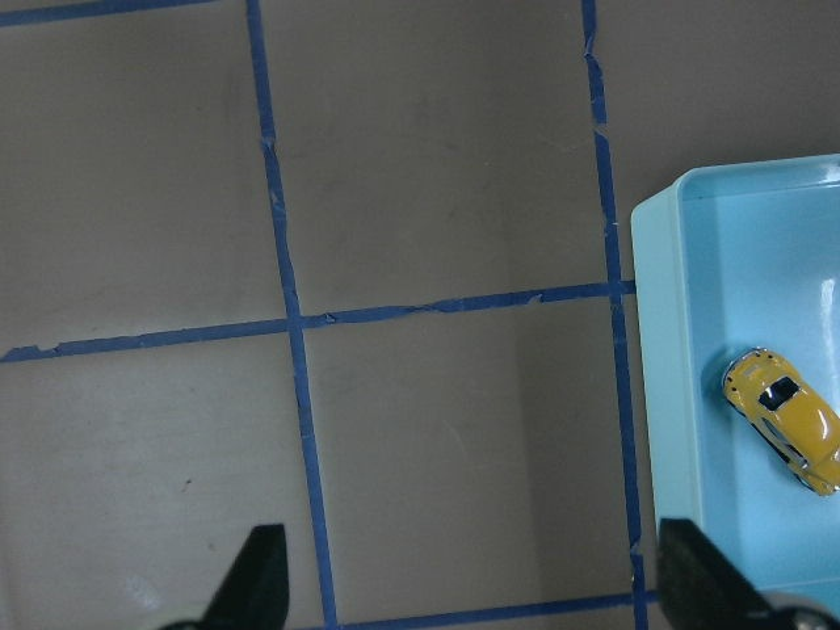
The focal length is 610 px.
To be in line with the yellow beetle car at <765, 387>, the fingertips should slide 0.225 meters right.
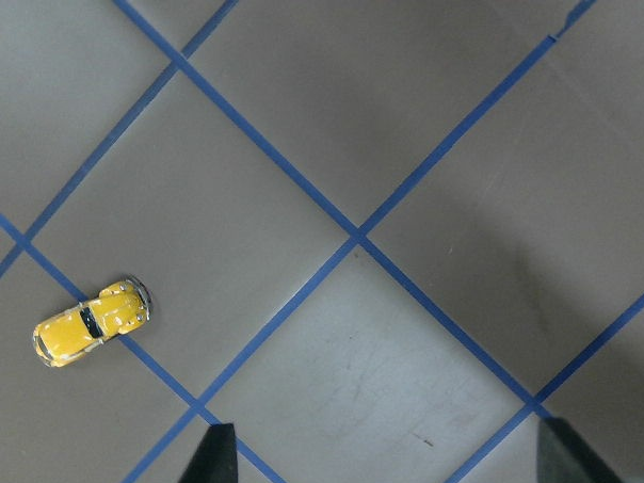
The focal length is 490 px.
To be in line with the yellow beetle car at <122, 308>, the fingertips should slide 0.229 meters left.
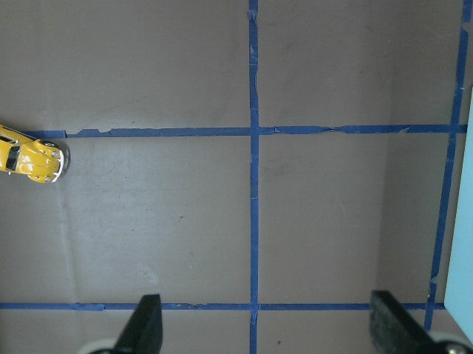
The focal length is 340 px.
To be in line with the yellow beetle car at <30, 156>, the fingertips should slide 0.257 meters left.
